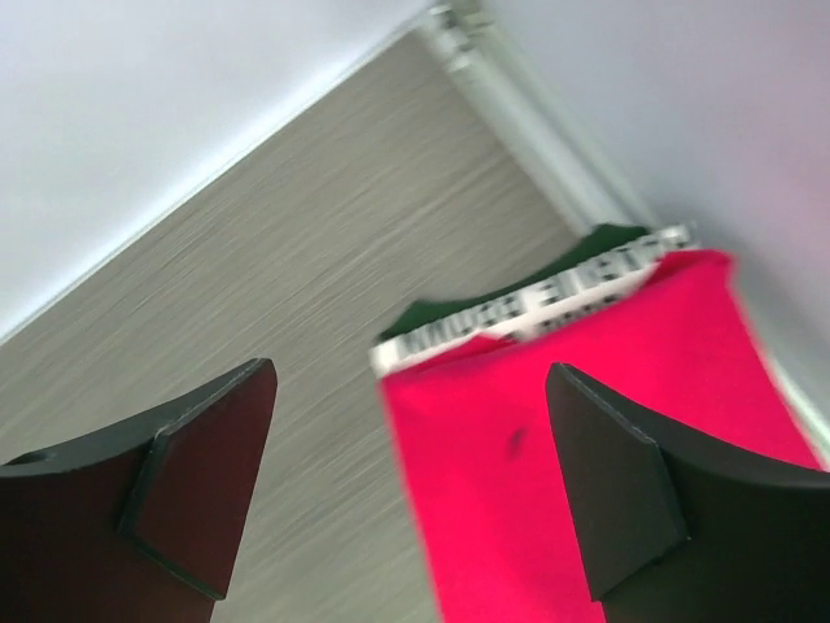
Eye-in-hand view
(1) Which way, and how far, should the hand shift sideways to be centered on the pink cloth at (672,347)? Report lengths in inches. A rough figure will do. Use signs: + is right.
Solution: +6
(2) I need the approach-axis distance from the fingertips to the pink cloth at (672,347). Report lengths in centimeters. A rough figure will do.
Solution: 10
